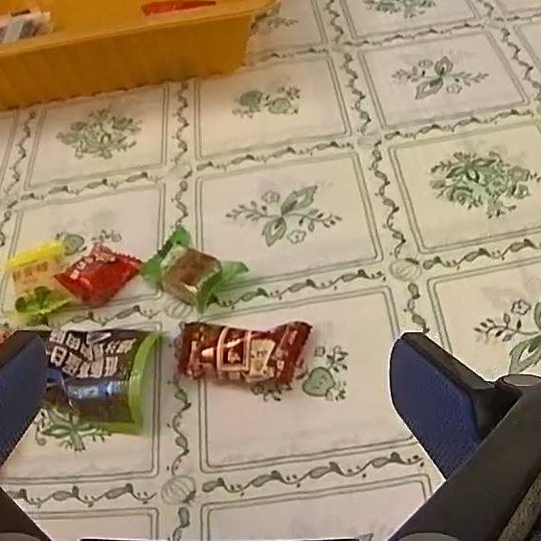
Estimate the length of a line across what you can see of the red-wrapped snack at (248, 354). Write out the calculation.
True size ≈ 4.9 cm
Opposite edges: (179, 354), (302, 354)
Apparent size = 302 − 179 = 123 px
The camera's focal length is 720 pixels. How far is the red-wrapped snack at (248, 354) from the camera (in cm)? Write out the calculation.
Depth = focal length × true size / apparent size = 720 × 4.9 / 123 = 28.7 cm
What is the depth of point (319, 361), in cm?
27.8
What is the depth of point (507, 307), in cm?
27.5
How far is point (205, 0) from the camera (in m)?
0.460
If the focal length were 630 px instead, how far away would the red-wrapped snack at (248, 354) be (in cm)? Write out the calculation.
Depth = focal length × true size / apparent size = 630 × 4.9 / 123 = 25.1 cm
